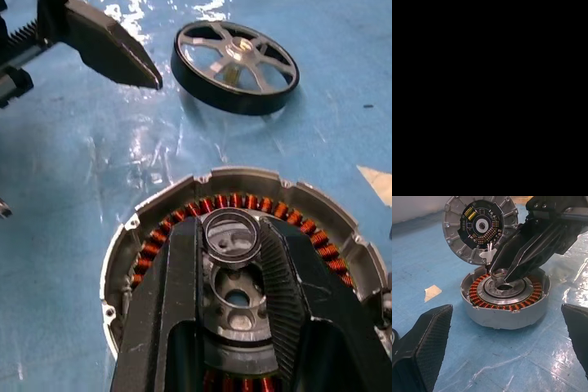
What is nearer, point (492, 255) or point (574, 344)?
point (574, 344)

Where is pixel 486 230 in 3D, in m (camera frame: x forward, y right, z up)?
(0.190, -0.004, 0.076)

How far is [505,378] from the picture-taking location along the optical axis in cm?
12.9

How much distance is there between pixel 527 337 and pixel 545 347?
0.062 feet

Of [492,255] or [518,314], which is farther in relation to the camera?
[492,255]

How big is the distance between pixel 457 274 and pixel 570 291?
0.543 ft

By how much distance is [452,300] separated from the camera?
0.680 feet

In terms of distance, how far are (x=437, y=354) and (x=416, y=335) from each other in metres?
0.018

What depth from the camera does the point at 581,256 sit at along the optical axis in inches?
11.18

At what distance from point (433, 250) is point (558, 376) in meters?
0.321

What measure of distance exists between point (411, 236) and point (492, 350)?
16.28 inches

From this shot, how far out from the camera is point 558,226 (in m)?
0.143

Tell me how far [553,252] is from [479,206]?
0.096 metres

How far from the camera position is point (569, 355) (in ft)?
0.460

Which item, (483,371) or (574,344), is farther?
(483,371)

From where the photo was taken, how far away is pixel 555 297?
204mm

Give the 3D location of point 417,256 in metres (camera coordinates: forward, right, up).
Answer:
(0.326, -0.147, 0.077)

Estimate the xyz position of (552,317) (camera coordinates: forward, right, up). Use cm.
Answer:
(17.8, 7.0, -2.6)

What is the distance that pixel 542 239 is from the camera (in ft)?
0.470

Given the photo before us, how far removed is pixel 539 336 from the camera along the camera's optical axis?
15.9cm

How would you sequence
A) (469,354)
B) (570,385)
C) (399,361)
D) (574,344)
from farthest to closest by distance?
1. (469,354)
2. (570,385)
3. (574,344)
4. (399,361)

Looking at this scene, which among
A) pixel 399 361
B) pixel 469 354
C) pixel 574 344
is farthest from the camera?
pixel 469 354

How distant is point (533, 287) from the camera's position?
164mm
